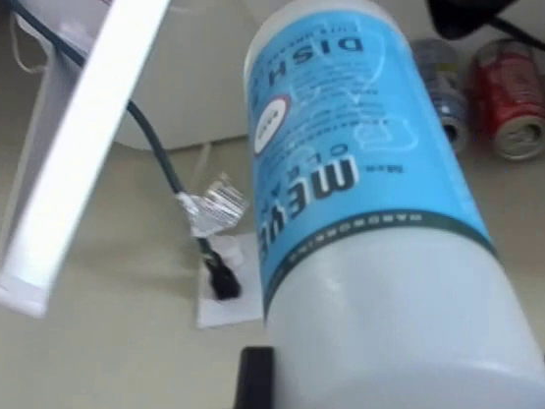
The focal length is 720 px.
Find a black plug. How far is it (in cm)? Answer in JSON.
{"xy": [223, 280], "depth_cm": 71.5}
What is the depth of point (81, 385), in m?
0.717
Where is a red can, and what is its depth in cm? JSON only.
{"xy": [511, 111], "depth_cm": 66.8}
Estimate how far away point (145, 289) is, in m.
0.765
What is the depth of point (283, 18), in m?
0.248
